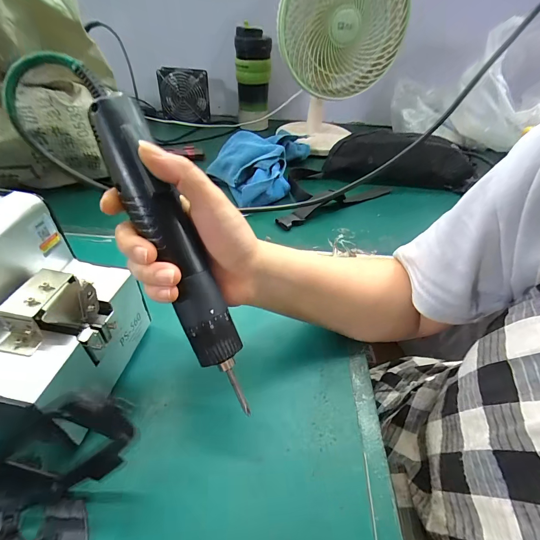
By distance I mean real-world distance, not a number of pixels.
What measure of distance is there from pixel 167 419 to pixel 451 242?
11.05 inches

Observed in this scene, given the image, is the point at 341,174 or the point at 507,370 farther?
the point at 341,174

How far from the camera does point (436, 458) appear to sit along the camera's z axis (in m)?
0.268

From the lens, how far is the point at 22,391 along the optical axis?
0.188 metres

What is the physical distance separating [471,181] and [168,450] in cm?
67.7

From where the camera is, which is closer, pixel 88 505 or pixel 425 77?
pixel 88 505

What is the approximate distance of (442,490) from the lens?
0.824 feet

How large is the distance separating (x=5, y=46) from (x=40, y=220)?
322 mm

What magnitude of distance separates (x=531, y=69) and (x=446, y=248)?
70.1 centimetres

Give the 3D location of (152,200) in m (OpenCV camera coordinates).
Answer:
(-0.077, -0.046, 0.200)

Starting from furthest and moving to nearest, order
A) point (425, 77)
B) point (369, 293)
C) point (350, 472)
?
point (425, 77), point (369, 293), point (350, 472)

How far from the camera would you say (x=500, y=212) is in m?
0.219

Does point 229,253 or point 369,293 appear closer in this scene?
point 229,253

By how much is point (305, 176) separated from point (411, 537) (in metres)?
0.549

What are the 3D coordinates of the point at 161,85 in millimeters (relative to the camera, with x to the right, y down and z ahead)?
(-286, -487, 800)

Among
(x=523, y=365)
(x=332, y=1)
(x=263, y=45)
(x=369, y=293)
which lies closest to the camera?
(x=523, y=365)

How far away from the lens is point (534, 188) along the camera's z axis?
20.3 cm

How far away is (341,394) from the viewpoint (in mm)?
278

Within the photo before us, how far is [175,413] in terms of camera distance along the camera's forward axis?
257 millimetres

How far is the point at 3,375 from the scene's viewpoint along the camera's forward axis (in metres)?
0.193

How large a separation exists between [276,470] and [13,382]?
0.191 m

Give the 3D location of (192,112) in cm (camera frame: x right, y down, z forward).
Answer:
(-21.9, -44.2, 85.3)

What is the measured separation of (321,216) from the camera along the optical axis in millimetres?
503
